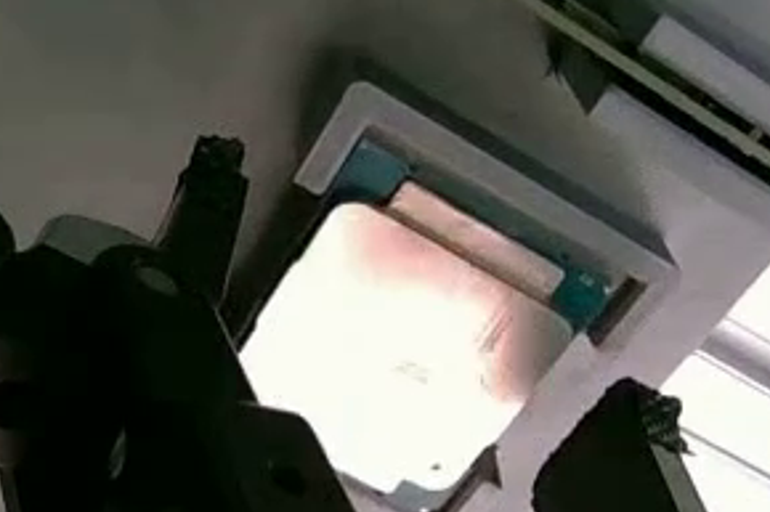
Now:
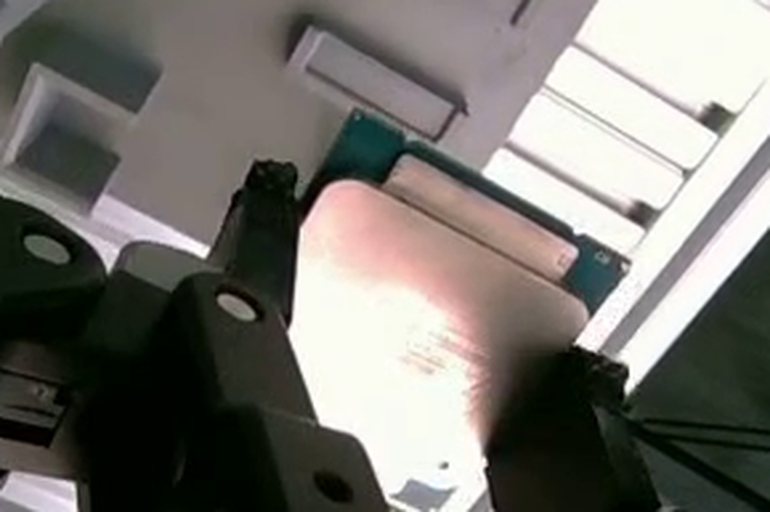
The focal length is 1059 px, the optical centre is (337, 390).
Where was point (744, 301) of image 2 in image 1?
hidden
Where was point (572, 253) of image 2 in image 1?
moved
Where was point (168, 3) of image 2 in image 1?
out of view
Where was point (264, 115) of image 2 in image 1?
hidden
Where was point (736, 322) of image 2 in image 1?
hidden
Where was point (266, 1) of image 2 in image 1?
hidden
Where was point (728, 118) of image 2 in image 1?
out of view
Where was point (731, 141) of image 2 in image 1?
out of view
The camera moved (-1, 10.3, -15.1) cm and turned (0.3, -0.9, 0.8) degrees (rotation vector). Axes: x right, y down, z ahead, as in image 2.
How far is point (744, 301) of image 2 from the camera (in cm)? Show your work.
Same point in image 1: hidden, so can't triangulate
Estimated depth: about 134.0 cm
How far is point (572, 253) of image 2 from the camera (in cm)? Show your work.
Same point in image 1: it moved, so can't triangulate
Estimated depth: about 14.2 cm
